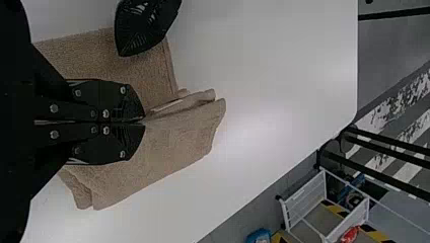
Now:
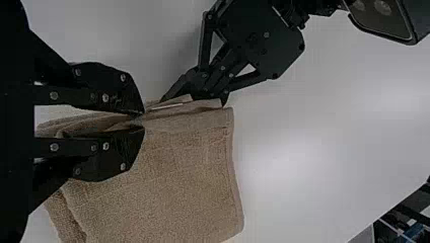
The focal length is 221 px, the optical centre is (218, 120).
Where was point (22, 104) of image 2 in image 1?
on the gripper
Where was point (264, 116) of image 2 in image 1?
[210, 49]
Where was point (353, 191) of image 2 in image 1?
[293, 124]
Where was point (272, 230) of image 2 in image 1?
[224, 155]
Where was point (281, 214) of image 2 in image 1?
[231, 140]
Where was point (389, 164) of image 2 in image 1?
[323, 102]
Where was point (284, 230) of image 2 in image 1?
[235, 155]
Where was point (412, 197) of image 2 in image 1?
[357, 154]
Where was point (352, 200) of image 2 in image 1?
[293, 132]
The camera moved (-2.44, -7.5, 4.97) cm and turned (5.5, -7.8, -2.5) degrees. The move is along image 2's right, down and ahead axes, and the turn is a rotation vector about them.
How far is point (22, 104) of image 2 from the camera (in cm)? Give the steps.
Match in image 1: it moves with the camera, so can't triangulate
Depth ≈ 9.6 cm
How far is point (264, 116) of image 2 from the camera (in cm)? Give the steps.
Match in image 1: (210, 49)
Lens distortion: small
Without the rotation = (210, 49) rotated by (-5.5, 7.8, 2.5) degrees = (243, 72)
Parallax in y = 72 - 116 = -44 px
Pixels from centre = 72 - 120 = -48 px
Depth = (focal length * move down - pixels from centre * move ahead) / parallax = (221 * (-7.5) - (-48) * 4.97) / (-44) = (-1657.5 - (-238.56)) / (-44) = -1418.94 / (-44) = 32.2 cm
